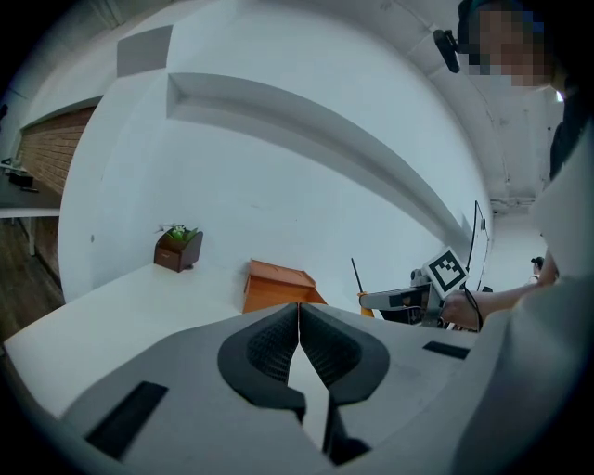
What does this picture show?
A wide-angle view past a gripper's dark jaws shows a white table with a planter and an orange-brown object on it, while a person at the right holds a device bearing a black-and-white square marker.
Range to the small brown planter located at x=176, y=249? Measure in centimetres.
38.1
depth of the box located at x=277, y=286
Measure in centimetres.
48.9
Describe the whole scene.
A fisheye camera looks over a gripper with dark, ridged jaws toward a white surface against a white wall. A brown container with a green plant stands on the left, with an orange-brown object near the middle. On the right, a person with a blurred face reaches toward a device with a black-and-white square marker, and a brick wall is visible at the far left.
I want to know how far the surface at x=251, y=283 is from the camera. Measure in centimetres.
46.1
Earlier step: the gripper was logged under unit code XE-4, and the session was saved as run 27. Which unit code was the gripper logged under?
The gripper was logged under unit code XE-4.
